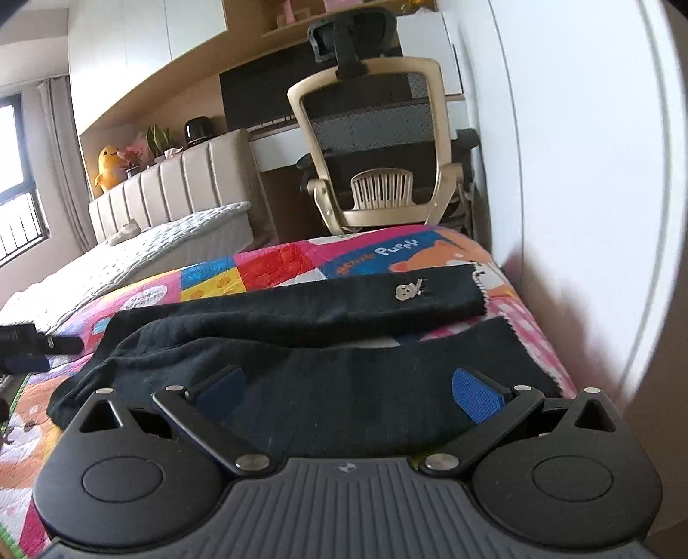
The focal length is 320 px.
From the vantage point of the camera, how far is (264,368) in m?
0.24

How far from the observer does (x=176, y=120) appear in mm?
1745

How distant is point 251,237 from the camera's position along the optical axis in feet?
4.37

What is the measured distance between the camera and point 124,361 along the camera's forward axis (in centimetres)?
29.0

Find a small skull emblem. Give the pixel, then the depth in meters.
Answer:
[409,291], 0.310 meters

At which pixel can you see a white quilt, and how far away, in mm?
(141, 254), 894 mm

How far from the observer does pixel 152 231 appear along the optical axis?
1345 millimetres

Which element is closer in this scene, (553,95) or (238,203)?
(553,95)

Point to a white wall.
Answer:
(581,171)

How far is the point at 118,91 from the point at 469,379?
7.248 ft

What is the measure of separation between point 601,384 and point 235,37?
5.835 ft

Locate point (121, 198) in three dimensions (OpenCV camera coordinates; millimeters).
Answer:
(-1357, -575, 1528)

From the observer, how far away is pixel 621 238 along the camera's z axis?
16.7 centimetres

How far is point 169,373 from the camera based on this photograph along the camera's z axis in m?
0.26

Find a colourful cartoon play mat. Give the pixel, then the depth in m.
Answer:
(275, 267), 0.433 m

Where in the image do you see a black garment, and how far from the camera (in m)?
(301, 344), 0.268 m

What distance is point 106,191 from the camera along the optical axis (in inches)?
65.70

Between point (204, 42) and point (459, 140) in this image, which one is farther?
point (204, 42)

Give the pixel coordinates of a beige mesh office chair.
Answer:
(374, 159)

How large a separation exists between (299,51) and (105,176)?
1.47 metres

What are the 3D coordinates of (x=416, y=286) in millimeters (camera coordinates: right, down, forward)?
(68, -8, 311)

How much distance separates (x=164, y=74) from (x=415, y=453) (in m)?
1.99

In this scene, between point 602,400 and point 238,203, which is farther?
point 238,203
